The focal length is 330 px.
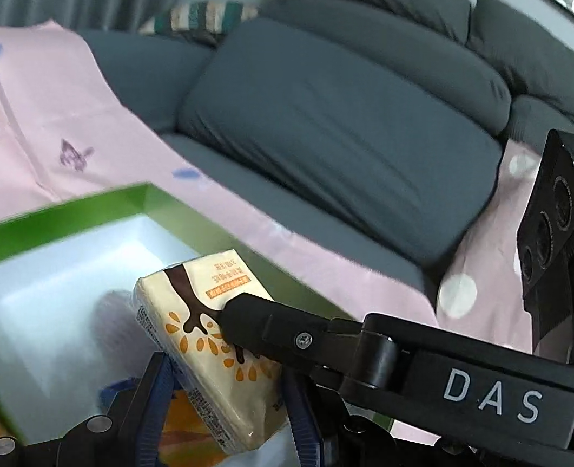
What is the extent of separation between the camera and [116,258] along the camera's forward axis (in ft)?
0.933

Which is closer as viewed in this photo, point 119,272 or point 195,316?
point 195,316

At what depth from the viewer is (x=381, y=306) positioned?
400mm

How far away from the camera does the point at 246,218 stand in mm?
466

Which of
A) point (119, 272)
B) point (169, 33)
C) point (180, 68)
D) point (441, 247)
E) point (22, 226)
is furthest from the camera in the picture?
point (169, 33)

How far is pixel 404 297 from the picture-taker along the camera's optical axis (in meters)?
0.416

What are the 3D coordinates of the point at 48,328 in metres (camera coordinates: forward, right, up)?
(0.193, -0.174, -0.067)

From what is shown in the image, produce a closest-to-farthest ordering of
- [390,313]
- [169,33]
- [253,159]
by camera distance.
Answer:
[390,313] → [253,159] → [169,33]

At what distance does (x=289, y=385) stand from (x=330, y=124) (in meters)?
0.589

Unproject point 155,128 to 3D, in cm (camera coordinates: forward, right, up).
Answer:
(69.9, -29.0, 24.8)

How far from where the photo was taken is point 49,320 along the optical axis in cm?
19.8

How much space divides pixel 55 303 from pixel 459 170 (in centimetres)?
66.0

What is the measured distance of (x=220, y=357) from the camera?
0.107 metres

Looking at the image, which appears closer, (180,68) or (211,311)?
(211,311)

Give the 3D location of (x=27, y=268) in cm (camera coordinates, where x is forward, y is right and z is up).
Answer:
(20.4, -20.2, -2.2)

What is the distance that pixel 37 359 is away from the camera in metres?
0.168

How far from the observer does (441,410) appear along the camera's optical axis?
0.045 m

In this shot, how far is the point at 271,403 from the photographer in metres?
0.106

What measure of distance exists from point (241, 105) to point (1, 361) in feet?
2.030

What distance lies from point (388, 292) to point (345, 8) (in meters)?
0.724

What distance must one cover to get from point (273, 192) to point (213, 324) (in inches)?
20.49

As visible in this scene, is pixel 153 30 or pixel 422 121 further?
pixel 153 30

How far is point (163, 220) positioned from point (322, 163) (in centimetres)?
38.0
